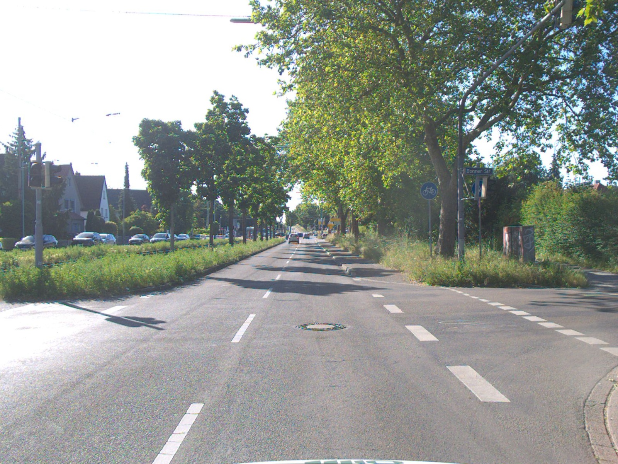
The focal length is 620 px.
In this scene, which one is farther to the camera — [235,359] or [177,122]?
[177,122]

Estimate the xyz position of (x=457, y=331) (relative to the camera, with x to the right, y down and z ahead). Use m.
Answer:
(2.23, 1.42, 9.34)

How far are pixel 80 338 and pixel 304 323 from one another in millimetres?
3479

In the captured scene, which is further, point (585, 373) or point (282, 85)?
point (282, 85)

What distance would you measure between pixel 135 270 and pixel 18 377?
9.85m

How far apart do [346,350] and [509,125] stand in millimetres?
19022

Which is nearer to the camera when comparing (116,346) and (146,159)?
(116,346)

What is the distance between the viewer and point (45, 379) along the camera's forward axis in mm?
6448

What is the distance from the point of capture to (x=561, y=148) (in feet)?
78.5

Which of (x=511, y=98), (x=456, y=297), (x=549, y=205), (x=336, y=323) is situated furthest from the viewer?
(x=549, y=205)

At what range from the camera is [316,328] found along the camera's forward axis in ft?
31.9

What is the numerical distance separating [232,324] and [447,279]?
9.53 m

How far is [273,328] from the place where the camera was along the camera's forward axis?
979 cm

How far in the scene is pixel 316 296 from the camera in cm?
1478

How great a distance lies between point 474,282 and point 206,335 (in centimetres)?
1036

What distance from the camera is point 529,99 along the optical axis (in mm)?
21170

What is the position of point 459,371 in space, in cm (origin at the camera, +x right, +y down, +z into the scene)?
(163, 143, 671)

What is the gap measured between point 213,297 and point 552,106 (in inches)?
630

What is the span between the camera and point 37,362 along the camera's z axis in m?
7.28

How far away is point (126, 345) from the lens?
8365 millimetres

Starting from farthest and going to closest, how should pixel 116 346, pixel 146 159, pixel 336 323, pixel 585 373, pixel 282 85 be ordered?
1. pixel 146 159
2. pixel 282 85
3. pixel 336 323
4. pixel 116 346
5. pixel 585 373

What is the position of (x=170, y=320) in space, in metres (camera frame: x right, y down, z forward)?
(-2.37, 1.44, 10.72)

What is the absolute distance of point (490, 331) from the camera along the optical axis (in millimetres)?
9222
